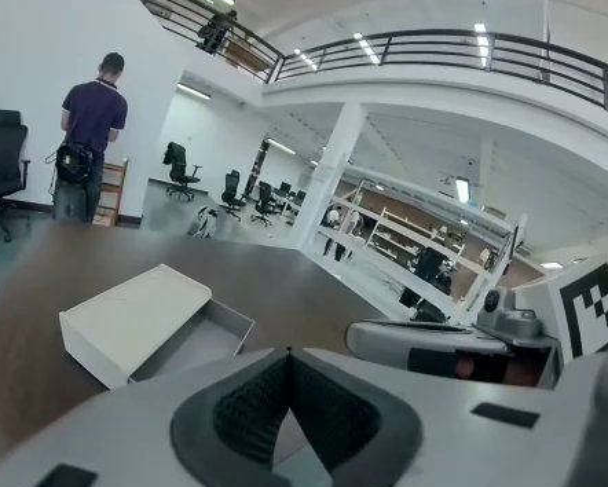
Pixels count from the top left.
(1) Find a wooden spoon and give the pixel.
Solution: I can't tell, because I don't see any wooden spoon.
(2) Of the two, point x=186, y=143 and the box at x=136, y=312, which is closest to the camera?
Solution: the box at x=136, y=312
